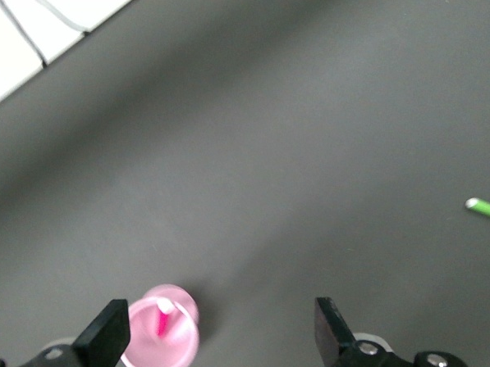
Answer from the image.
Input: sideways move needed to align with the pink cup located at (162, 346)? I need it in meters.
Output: 0.095 m to the left, approximately.
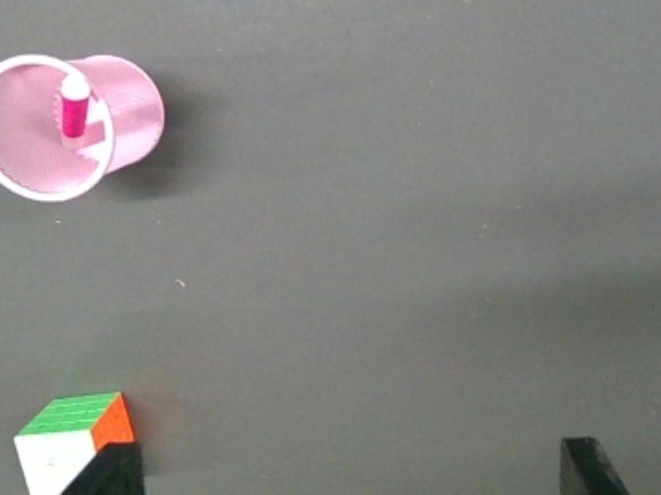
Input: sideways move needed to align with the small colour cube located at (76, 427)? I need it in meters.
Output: 0.234 m to the left, approximately.
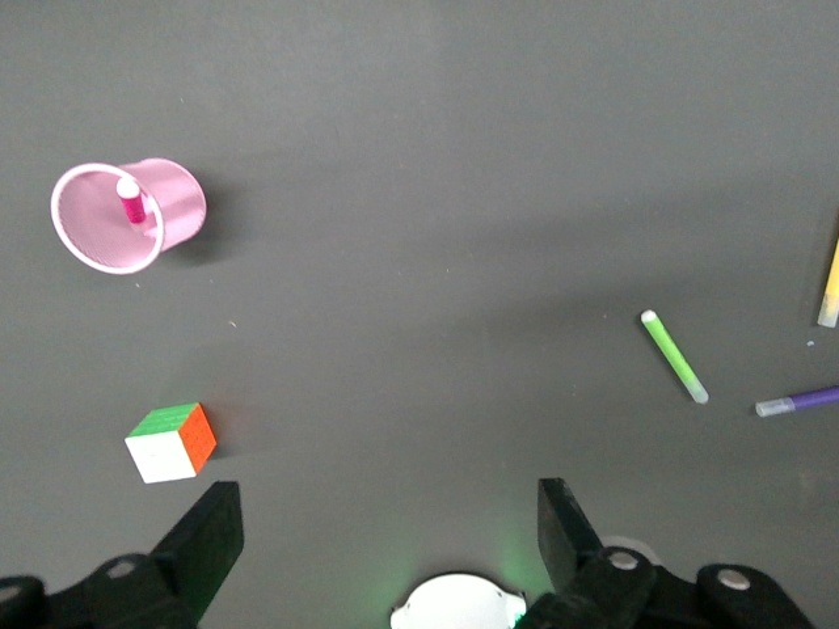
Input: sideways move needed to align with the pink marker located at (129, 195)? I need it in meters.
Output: 0.221 m to the left, approximately.
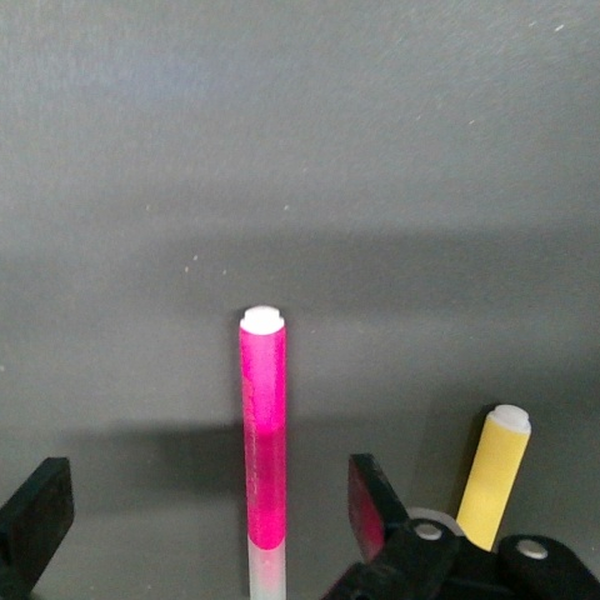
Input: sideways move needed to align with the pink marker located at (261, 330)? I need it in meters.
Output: 0.017 m to the right, approximately.
